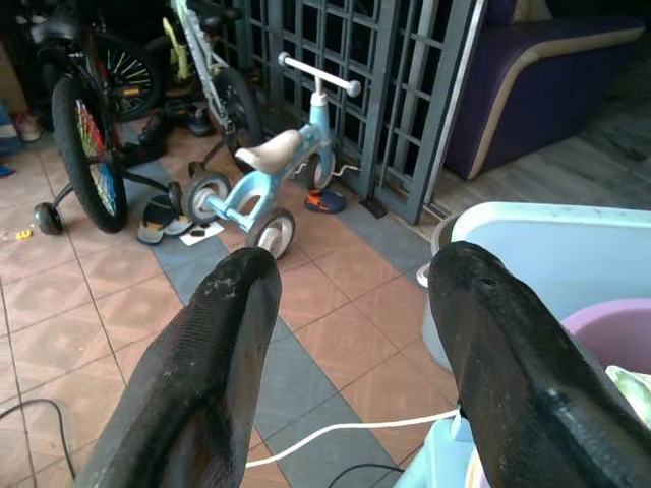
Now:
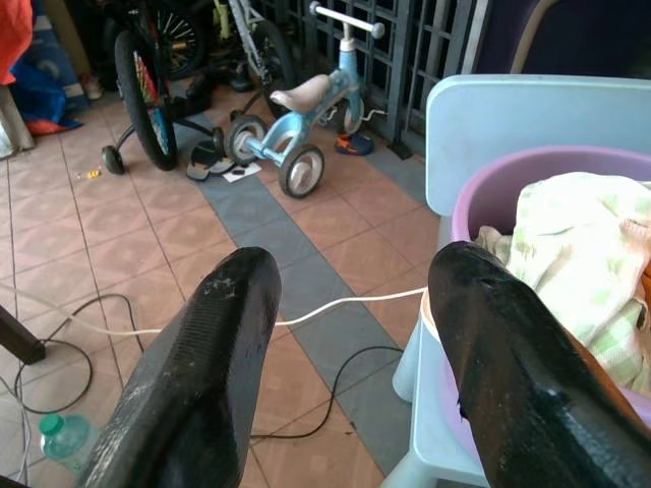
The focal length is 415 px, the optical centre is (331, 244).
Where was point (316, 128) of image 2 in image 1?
[285, 184]
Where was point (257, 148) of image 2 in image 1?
[220, 209]
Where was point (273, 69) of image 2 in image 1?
[236, 118]
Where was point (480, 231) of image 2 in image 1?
hidden
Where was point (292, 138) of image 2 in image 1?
[259, 198]
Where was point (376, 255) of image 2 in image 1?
[356, 336]
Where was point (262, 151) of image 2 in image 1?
[226, 212]
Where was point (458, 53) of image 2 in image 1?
[439, 115]
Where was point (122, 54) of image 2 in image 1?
[61, 106]
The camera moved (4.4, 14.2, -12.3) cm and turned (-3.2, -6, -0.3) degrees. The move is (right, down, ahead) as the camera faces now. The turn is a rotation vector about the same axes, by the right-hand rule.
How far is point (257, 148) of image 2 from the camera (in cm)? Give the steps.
In image 1: (220, 209)
Lens distortion: small
With the camera's turn undone = (220, 209) rotated by (3.2, 6, 0.3) degrees = (265, 186)
Disparity in y = 186 - 148 = 38 px
Pixels from centre = 186 - 244 = -58 px
Depth = (focal length * move down - pixels from centre * move ahead) / disparity = (415 * 14.2 - (-58) * (-12.3)) / 38 = (5893 - 713.4) / 38 = 5179.6 / 38 = 136.3 cm
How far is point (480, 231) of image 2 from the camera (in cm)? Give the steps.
In image 1: hidden, so can't triangulate
Depth by eye ≈ 42.5 cm
